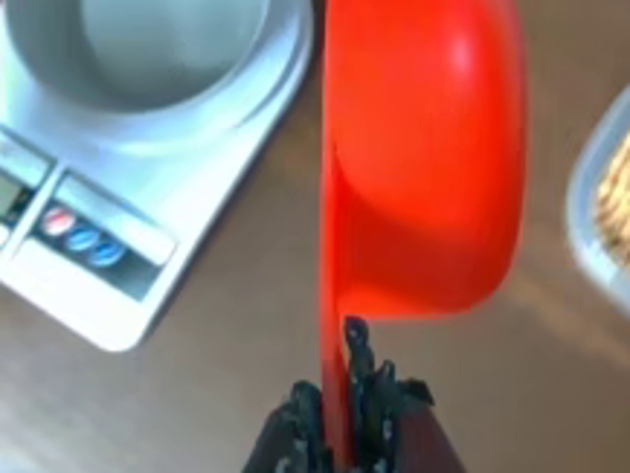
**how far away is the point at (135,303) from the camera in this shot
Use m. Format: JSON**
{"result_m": 0.456}

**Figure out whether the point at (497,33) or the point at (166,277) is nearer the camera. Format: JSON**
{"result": "point at (497,33)"}

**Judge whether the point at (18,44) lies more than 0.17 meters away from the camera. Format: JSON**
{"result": true}

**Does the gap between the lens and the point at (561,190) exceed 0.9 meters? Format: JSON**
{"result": false}

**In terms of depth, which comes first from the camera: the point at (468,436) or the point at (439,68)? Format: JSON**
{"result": "point at (439,68)"}

